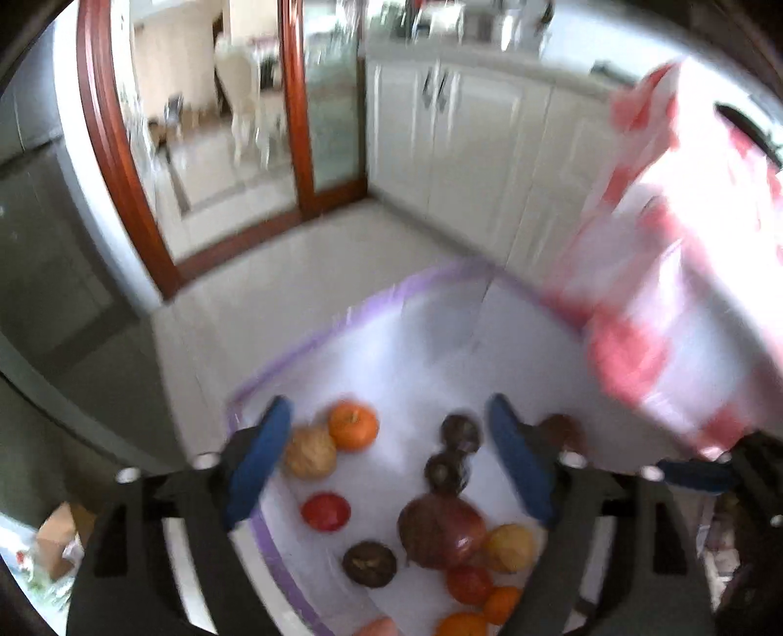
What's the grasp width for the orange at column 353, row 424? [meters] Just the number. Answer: 0.042
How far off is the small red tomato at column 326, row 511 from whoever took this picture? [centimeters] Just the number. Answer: 18.8
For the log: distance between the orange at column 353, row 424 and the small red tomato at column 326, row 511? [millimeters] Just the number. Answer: 75
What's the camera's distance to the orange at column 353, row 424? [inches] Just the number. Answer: 9.2
